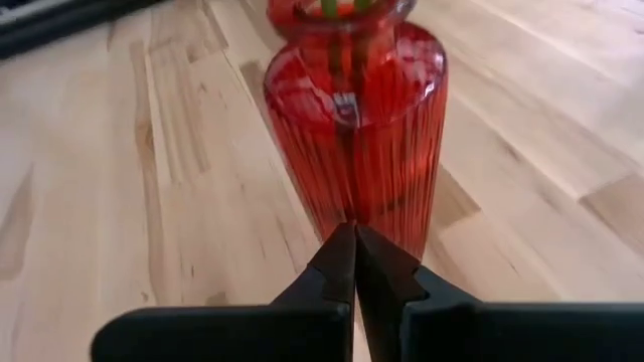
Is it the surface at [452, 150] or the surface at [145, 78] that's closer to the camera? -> The surface at [452, 150].
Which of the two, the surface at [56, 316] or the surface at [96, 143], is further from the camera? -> That's the surface at [96, 143].
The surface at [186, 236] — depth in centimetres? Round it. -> 20cm.
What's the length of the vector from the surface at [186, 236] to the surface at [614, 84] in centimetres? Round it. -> About 30cm, straight-line.
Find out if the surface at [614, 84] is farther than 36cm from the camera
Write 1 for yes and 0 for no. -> 0
